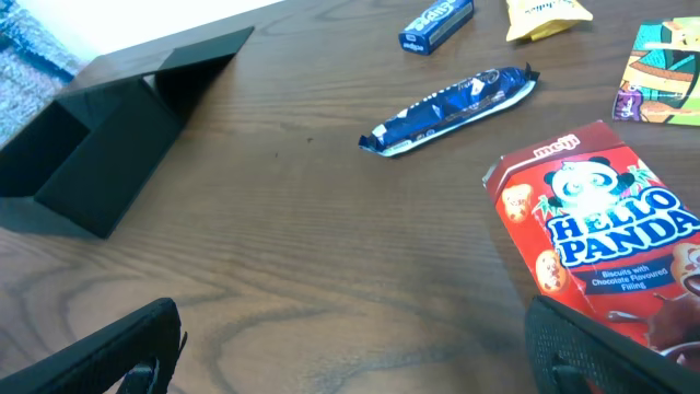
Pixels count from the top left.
The span of the small blue packet located at (489, 92) along its longest direction is 14.7 cm.
Relative to the camera, the small blue packet located at (489, 92) sits at a depth of 27.4 cm.
The true width of the small blue packet located at (489, 92) is 3.3 cm.
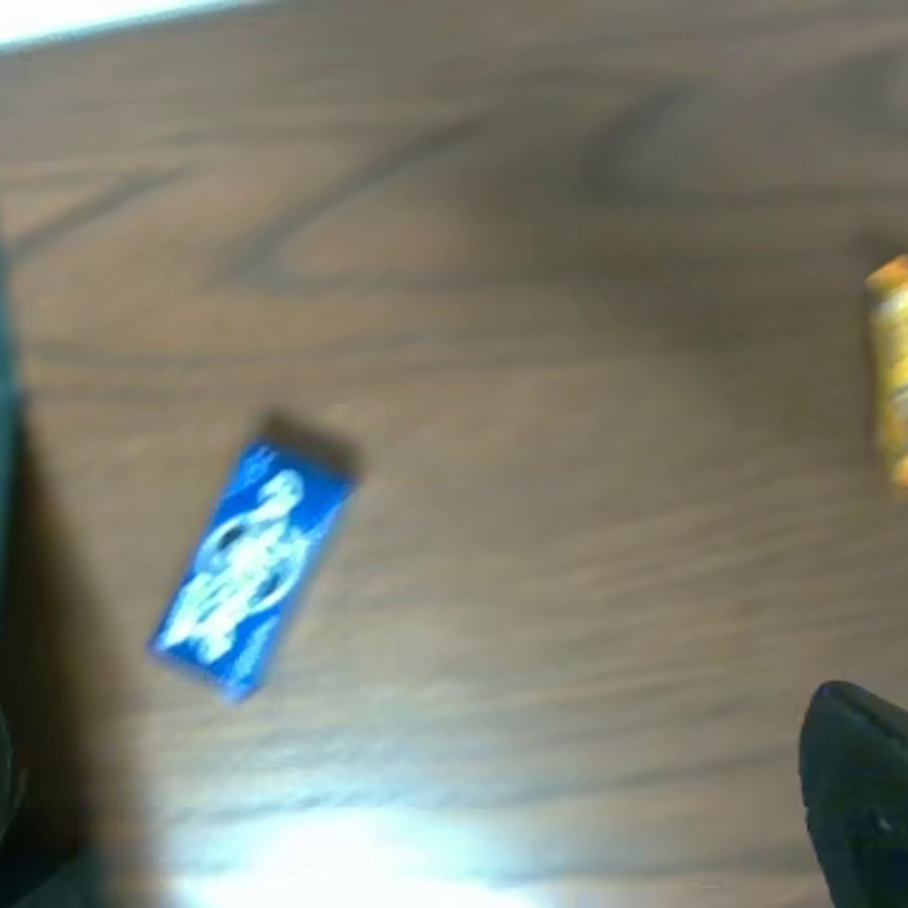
Relative to the camera, the small blue packet sits at a depth of 26.8 cm.
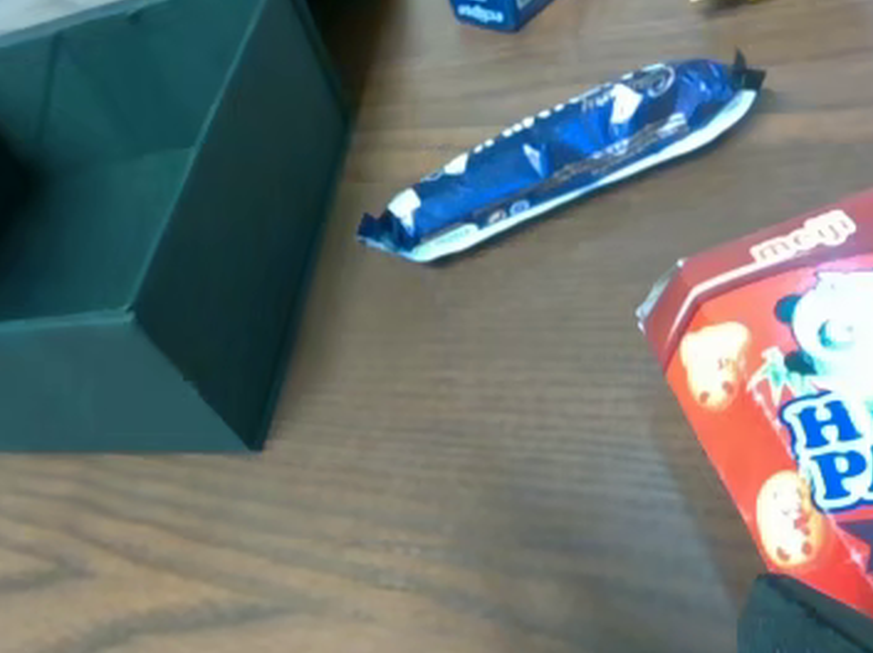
Relative to the camera, the small blue packet located at (641, 119) sits at a depth of 27.6 cm.
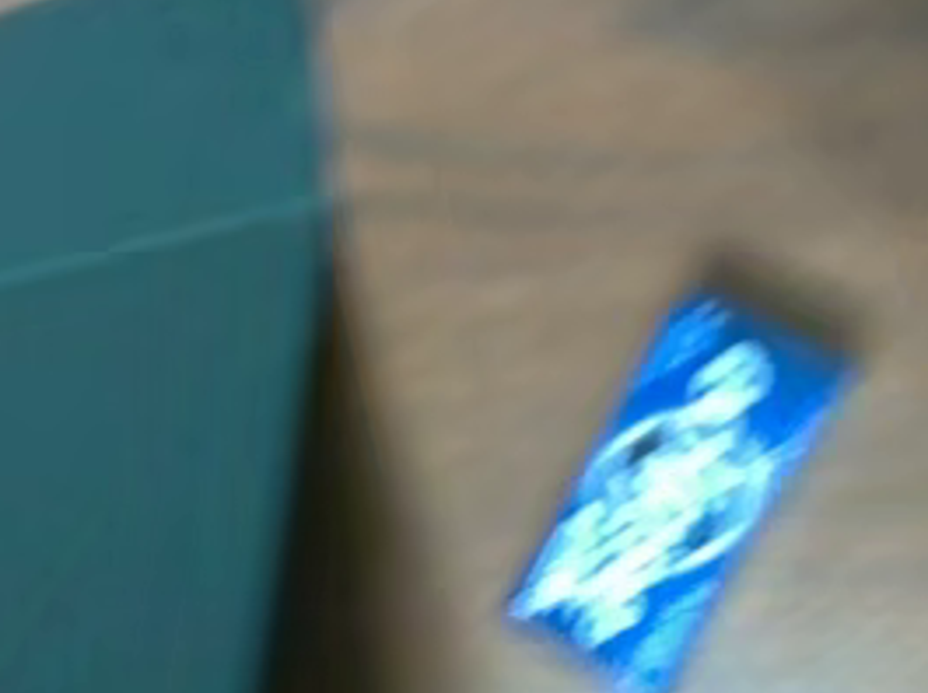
Relative to the camera, the small blue packet sits at a depth of 22.7 cm.
